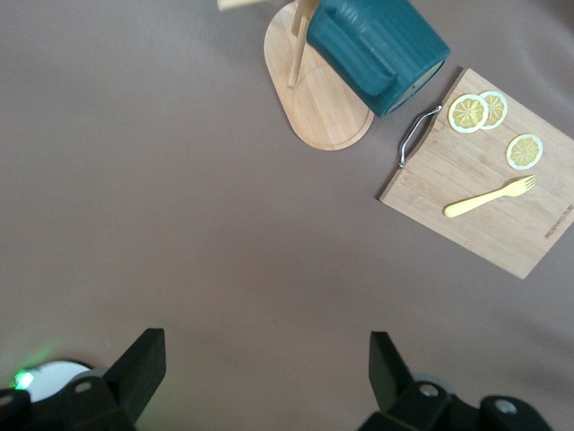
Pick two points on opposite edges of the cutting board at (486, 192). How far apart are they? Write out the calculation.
Actual size ≈ 23.8 cm
Endpoints: (455, 242), (537, 116)
Size in pixels = √((537 - 455)² + (242 - 116)²) = 150 px
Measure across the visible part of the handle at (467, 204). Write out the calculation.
Actual size ≈ 10.5 cm
Endpoints: (444, 214), (502, 190)
Size in pixels = √((502 - 444)² + (214 - 190)²) = 63 px
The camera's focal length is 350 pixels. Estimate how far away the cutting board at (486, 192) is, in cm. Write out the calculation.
Depth = focal length × actual size / size in pixels = 350 × 23.8 / 150 = 55.5 cm
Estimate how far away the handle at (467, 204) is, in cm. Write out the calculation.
Depth = focal length × actual size / size in pixels = 350 × 10.5 / 63 = 58.3 cm
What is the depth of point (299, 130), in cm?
53.8
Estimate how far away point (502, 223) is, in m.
0.610
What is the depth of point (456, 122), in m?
0.542
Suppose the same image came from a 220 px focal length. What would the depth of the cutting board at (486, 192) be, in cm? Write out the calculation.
Depth = focal length × actual size / size in pixels = 220 × 23.8 / 150 = 34.9 cm
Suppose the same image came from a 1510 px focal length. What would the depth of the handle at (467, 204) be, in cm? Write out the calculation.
Depth = focal length × actual size / size in pixels = 1510 × 10.5 / 63 = 251.7 cm
